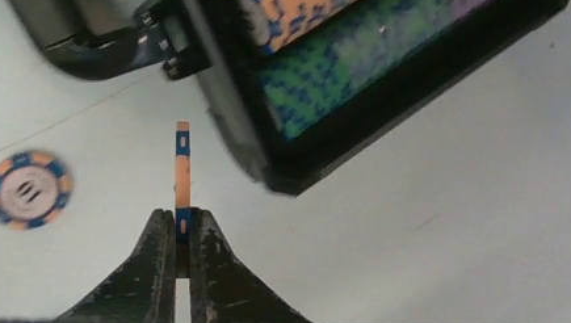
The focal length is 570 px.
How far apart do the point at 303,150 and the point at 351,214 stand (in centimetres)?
11.2

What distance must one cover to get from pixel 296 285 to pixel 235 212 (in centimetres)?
7.8

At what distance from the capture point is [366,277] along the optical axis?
0.414 metres

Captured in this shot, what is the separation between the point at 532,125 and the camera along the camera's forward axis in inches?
17.76

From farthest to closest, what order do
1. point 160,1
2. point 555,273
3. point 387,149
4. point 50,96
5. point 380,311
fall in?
point 555,273 > point 380,311 > point 387,149 > point 50,96 > point 160,1

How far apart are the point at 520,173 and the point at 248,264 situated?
23.3 centimetres

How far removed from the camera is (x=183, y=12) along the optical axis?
227 mm

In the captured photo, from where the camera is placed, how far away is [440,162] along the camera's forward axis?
414 mm

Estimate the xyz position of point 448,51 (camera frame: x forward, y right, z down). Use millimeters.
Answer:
(317, 84, -58)

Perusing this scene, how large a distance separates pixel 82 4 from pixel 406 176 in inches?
9.64

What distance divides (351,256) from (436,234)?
7.7 cm

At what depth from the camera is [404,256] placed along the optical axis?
42.7 centimetres

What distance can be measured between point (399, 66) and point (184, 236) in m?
0.216

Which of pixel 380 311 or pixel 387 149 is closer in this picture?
pixel 387 149

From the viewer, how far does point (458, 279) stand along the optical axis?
1.544ft

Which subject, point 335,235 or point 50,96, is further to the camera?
point 335,235

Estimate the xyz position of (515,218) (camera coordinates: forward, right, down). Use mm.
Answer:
(481, 177, 45)

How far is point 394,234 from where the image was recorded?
0.414 metres

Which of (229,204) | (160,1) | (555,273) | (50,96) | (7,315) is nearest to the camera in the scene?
(160,1)

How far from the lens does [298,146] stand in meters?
0.284

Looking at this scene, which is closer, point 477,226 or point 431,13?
point 431,13

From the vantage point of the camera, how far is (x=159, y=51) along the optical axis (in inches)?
9.30

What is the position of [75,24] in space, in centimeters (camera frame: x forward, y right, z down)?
(22.8, -8.9, -5.9)
